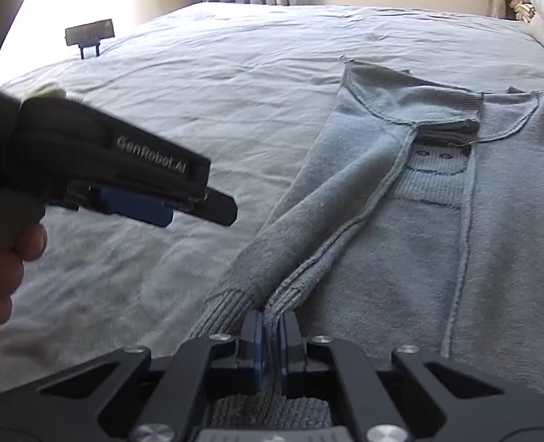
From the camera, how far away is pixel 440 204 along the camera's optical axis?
0.888 ft

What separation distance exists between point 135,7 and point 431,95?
2318 millimetres

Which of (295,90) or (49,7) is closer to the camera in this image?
(295,90)

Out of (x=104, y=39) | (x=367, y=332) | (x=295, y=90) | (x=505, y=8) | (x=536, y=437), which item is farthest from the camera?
(x=505, y=8)

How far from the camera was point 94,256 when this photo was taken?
269mm

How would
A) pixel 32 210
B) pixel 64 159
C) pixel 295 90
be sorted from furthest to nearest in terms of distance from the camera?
pixel 295 90, pixel 32 210, pixel 64 159

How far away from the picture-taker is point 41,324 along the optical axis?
214mm

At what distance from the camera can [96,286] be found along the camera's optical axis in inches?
9.49

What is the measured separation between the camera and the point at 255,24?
44.52 inches

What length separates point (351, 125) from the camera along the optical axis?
0.39 m

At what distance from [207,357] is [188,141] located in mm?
357

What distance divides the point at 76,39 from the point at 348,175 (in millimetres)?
1154

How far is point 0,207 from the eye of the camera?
0.14 m

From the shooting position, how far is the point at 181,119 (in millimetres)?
479

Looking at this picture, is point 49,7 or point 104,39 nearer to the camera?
point 104,39

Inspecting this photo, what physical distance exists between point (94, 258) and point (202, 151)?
165mm

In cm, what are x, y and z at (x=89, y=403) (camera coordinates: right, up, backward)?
(-3.3, -3.3, -6.0)

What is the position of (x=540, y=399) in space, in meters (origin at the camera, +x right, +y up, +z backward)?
(0.050, -0.033, -0.056)

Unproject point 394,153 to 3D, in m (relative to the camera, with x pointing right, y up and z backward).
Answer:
(0.102, 0.056, -0.318)

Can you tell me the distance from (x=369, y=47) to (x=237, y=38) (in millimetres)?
384

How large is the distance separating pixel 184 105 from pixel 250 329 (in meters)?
0.47

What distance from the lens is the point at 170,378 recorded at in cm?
7.4

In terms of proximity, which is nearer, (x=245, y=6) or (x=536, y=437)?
(x=536, y=437)
